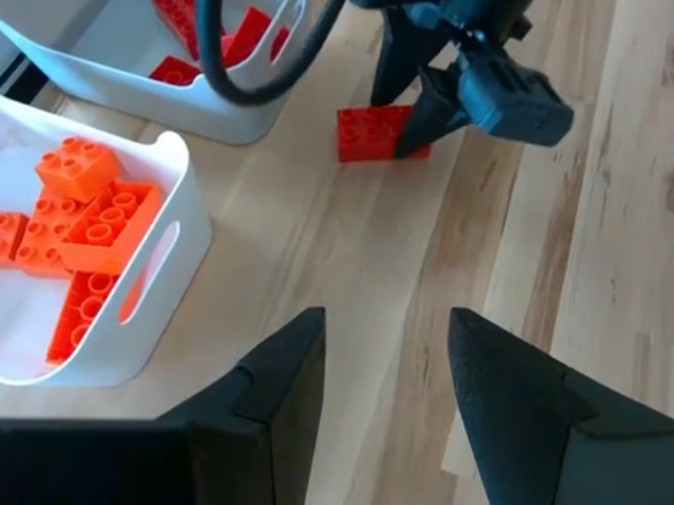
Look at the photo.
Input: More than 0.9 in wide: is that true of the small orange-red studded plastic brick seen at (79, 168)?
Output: Yes
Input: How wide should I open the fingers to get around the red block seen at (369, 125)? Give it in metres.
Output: 0.04 m
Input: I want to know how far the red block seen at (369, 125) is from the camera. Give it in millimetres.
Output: 314 mm
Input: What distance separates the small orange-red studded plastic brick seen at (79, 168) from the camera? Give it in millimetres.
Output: 267 mm
